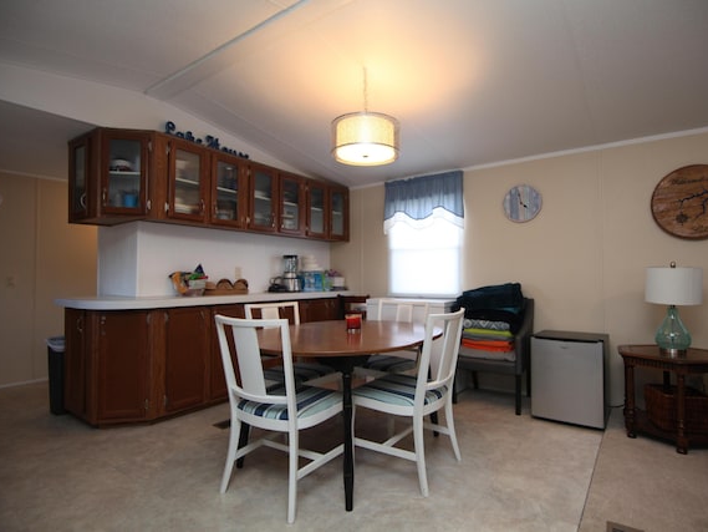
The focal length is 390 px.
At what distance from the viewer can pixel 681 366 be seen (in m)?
2.33

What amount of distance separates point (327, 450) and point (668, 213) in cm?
306

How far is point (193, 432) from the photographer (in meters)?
2.74

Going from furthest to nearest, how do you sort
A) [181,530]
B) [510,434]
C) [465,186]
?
[465,186], [510,434], [181,530]

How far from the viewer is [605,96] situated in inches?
101

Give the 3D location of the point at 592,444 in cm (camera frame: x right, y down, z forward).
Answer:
(156, 116, 248)

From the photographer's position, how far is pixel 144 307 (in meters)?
2.84

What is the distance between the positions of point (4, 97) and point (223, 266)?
1967mm

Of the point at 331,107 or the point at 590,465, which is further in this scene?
the point at 331,107

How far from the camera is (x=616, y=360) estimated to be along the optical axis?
3.11 metres

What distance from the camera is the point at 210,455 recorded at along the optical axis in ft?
7.82

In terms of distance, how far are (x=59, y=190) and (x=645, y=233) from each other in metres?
5.71

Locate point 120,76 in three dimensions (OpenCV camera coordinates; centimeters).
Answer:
(-175, -142, 295)

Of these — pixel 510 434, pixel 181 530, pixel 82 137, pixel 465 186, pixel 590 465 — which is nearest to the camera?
pixel 181 530

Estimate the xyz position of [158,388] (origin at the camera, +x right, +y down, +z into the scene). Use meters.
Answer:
(-1.45, 0.91, 2.92)

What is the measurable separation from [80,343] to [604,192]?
4.32 meters

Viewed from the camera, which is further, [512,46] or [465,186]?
[465,186]

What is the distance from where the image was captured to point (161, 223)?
3.42 m

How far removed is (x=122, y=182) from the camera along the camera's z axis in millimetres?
3069

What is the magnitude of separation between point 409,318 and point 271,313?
1.10m

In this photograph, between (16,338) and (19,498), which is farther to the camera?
(16,338)

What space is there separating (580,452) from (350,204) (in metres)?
3.48

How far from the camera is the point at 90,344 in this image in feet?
9.27
